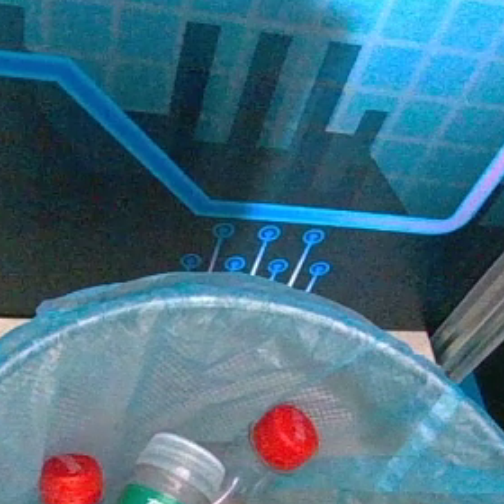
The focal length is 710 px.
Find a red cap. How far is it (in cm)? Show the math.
Pixel: (285, 438)
Edge pixels: (263, 416), (306, 459)
Span in the image = √((306 − 263)² + (459 − 416)²) = 61 px
Actual span ≈ 3.0 cm
Depth = focal length × actual span / span in the image = 710 × 3.0 / 61 = 34.9 cm
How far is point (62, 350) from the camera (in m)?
0.28
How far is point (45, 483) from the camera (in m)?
0.34
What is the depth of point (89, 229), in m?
0.53
